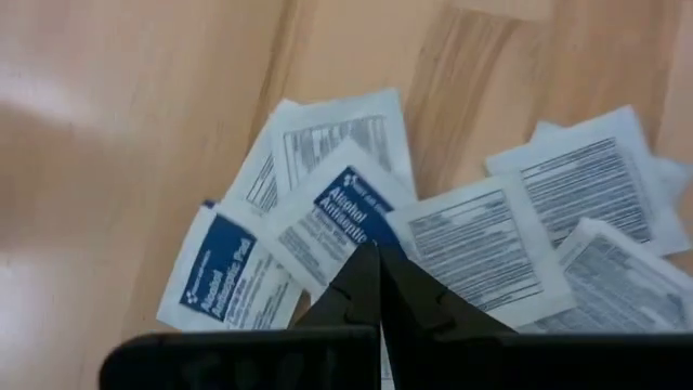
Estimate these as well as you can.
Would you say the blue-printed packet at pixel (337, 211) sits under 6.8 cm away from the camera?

no

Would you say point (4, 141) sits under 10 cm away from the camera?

no

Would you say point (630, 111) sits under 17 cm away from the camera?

yes

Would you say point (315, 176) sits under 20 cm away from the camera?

yes

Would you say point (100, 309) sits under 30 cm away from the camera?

yes

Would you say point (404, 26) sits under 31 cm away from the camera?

yes

